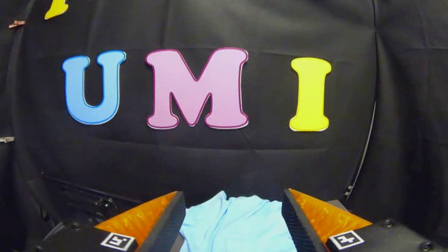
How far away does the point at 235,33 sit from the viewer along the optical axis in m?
0.623

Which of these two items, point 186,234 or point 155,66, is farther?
point 155,66

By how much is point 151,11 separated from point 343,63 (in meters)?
0.770

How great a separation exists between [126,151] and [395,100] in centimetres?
106.4

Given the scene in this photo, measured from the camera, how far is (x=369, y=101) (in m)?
0.667

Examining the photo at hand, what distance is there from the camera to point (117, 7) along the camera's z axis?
594mm

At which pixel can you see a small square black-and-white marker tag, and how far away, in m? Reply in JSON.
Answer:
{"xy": [119, 240], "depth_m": 0.068}

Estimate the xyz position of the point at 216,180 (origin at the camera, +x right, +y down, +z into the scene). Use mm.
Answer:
(-28, 226, 708)

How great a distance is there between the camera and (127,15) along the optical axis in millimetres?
603

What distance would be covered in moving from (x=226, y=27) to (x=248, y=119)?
0.377 meters

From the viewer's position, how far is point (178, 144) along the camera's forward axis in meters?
0.685

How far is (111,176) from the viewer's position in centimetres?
70.6

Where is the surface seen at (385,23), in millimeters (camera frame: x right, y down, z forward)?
(709, -500, 561)

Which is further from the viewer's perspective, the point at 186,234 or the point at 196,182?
the point at 196,182

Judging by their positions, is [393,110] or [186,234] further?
[393,110]

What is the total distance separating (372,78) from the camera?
2.134ft

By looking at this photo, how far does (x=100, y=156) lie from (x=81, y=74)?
38.0cm

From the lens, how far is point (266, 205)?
304mm
